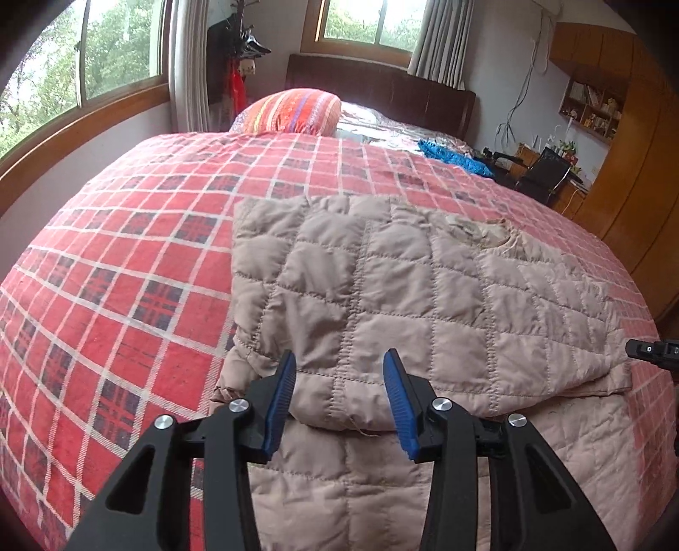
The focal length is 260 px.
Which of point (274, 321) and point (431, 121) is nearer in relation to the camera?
point (274, 321)

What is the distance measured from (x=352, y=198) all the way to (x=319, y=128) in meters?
0.96

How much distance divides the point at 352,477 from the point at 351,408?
43 millimetres

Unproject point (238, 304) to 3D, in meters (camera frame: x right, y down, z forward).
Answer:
(-0.061, 0.010, 0.150)

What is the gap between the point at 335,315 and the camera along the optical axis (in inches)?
6.30

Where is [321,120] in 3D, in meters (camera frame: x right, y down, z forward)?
(-0.080, -0.781, 1.035)

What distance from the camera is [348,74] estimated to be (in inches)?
70.06

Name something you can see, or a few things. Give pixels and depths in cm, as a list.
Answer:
- quilted jacket [407, 305]: 17.0 cm
- bed [127, 262]: 20.3 cm

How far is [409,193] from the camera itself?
357 millimetres

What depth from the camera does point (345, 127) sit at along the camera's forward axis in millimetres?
1613

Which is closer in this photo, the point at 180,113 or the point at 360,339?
the point at 360,339

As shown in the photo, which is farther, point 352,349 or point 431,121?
point 431,121

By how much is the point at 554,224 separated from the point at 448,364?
0.55 metres

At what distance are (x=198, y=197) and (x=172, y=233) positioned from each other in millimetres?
75

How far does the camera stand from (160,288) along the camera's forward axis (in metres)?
0.19

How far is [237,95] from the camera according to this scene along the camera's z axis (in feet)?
4.82

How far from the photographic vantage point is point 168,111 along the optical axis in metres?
1.12

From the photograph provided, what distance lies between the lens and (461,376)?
146 mm
